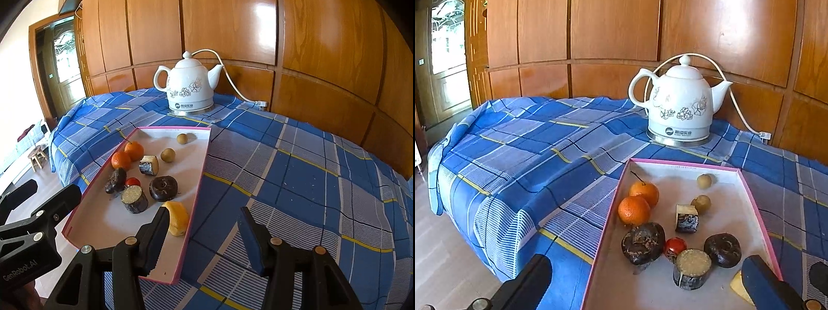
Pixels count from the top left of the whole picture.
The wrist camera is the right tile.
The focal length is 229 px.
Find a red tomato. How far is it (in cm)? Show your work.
Position in the image: (675, 247)
Endpoints: (665, 257), (681, 238)
Span in pixels = √((681 - 665)² + (257 - 238)²) = 25 px
Actual span ≈ 2.5 cm
Depth = focal length · actual span / span in pixels = 229 · 2.5 / 25 = 22.9 cm
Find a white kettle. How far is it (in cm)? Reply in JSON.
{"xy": [680, 104], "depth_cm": 44.2}
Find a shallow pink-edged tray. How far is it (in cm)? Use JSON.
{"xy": [607, 245], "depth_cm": 24.5}
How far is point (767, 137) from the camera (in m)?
0.544
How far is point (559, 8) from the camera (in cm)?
63.1
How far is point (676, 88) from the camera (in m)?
0.437
